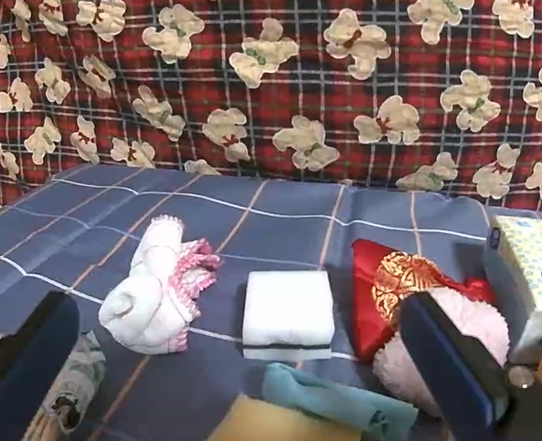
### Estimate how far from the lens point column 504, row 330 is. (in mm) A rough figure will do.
192 mm

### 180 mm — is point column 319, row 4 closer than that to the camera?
nope

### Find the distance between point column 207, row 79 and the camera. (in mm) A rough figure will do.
420 mm

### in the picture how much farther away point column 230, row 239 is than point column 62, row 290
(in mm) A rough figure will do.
86 mm

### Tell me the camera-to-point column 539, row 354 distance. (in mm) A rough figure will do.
202 mm

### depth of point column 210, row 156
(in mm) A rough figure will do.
493 mm

